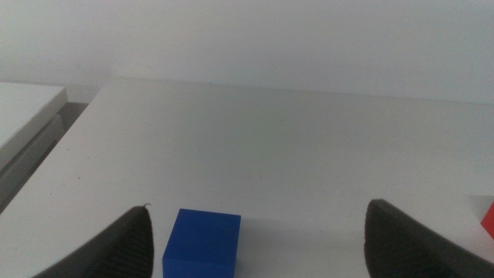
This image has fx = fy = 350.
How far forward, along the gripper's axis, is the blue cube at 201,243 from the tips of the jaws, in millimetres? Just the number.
111
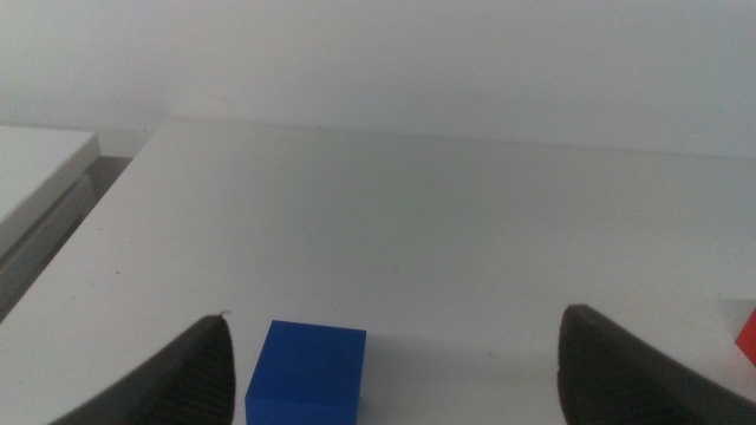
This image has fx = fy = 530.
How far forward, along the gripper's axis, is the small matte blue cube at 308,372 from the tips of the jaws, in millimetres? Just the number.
111
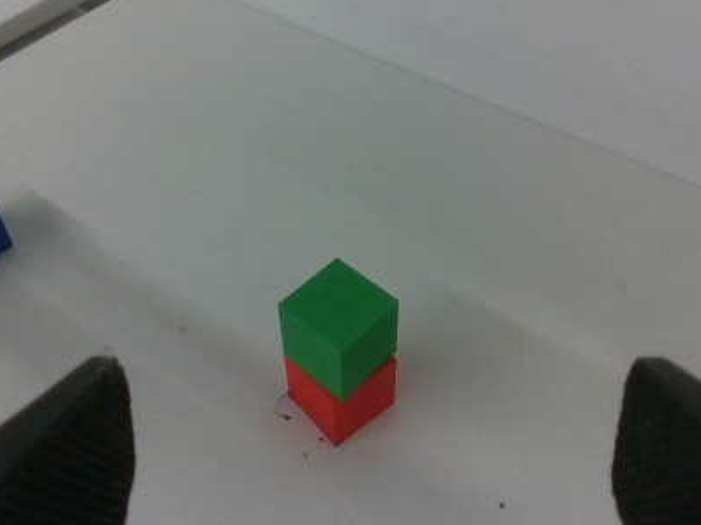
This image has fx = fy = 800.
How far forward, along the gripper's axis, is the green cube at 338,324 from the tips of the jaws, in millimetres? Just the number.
292
